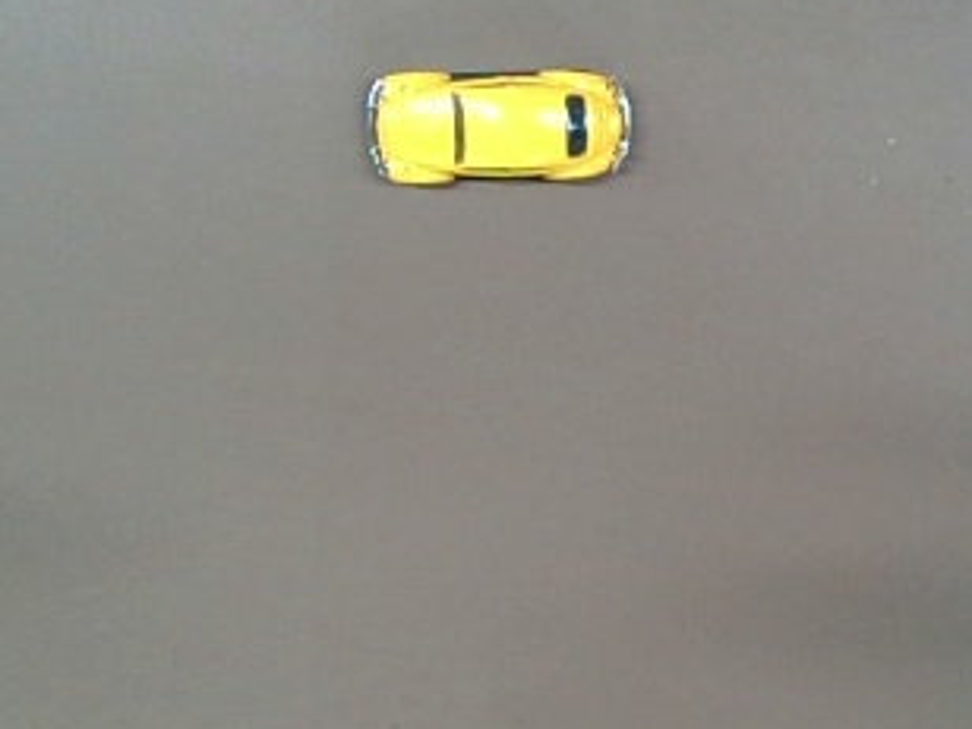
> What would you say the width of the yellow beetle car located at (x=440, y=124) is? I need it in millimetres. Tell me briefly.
The yellow beetle car located at (x=440, y=124) measures 44 millimetres across.
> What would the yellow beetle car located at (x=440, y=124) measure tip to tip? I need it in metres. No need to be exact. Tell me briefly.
The longest measurement of the yellow beetle car located at (x=440, y=124) is around 0.11 metres.
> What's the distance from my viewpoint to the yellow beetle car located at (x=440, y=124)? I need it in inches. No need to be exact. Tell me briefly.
The range from the camera to the yellow beetle car located at (x=440, y=124) is 20 inches.
